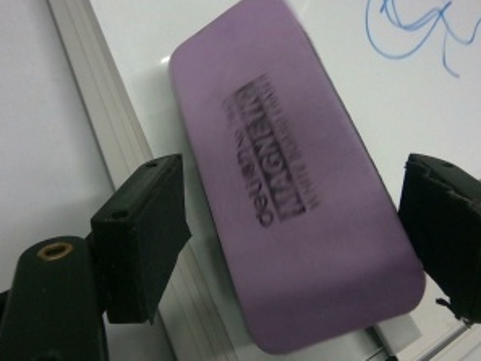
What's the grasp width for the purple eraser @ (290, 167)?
0.049 m

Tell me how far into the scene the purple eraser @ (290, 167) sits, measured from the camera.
Around 0.097 m.

